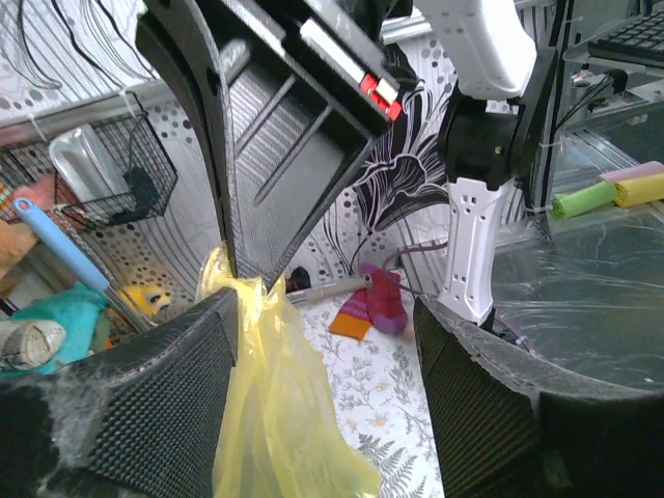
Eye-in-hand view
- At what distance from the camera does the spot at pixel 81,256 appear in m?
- 0.549 m
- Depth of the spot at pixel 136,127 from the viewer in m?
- 0.672 m
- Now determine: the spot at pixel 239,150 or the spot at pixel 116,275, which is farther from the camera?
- the spot at pixel 116,275
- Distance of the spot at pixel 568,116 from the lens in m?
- 0.696 m
